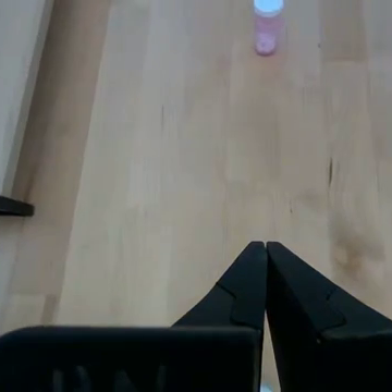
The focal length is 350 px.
(1) what is distance of pixel (x=145, y=30) to the camera
Use cm.
Solution: 39.7 centimeters
(2) The pink bottle at (x=267, y=26): less than 80 centimeters from camera?
Solution: yes
(3) Please report the distance between the lens and pixel (x=110, y=235). Use cm.
Solution: 33.3 centimeters
(4) Depth-wise, pixel (x=375, y=264) or pixel (x=93, y=210): which comes first?
Solution: pixel (x=375, y=264)
(5) Which lies at a shorter distance from the camera: pixel (x=253, y=226) or pixel (x=277, y=251)?
Solution: pixel (x=277, y=251)
